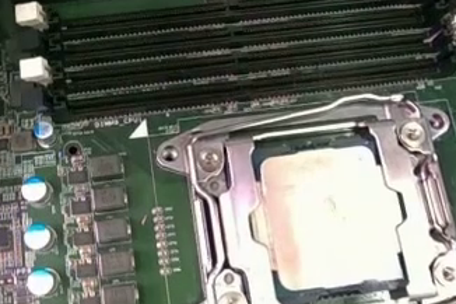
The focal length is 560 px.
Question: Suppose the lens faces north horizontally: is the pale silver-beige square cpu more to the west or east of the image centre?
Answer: east

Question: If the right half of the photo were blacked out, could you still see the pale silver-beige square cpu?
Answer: no

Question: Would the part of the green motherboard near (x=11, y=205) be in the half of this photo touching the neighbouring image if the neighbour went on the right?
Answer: no

